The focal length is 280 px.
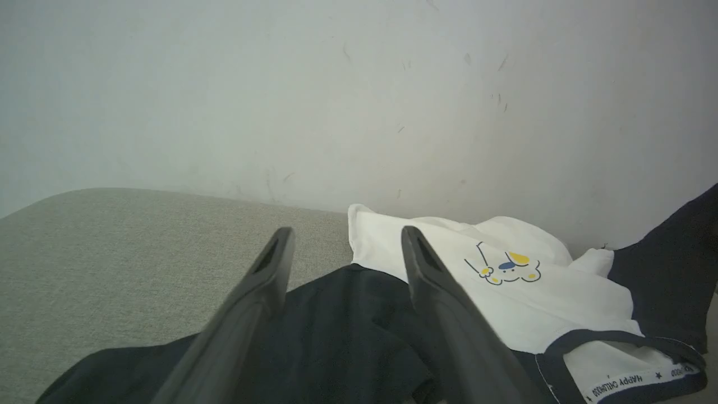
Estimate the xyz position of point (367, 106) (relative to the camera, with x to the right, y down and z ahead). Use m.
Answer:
(0.018, -0.153, 0.481)

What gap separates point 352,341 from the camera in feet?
0.64

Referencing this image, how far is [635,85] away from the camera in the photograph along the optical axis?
0.48 metres

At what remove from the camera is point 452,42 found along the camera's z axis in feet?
1.44

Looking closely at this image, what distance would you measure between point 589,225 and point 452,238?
0.51 metres

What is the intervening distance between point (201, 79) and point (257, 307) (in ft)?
1.62

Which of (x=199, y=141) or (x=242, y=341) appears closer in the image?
(x=242, y=341)

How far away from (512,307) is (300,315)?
19.7 cm

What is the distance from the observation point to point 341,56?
443 millimetres

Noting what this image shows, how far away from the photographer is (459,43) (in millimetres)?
441

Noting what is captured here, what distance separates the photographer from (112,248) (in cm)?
26.7

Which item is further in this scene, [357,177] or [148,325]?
[357,177]

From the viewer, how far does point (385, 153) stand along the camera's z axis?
0.52m

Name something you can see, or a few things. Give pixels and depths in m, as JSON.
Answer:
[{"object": "pale wall", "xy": [336, 85], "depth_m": 0.463}]

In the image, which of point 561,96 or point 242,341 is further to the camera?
point 561,96

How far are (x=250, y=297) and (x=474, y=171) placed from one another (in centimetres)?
54.3

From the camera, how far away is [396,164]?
20.85 inches

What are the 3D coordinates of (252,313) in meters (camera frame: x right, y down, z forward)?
(-0.026, 0.029, 0.068)
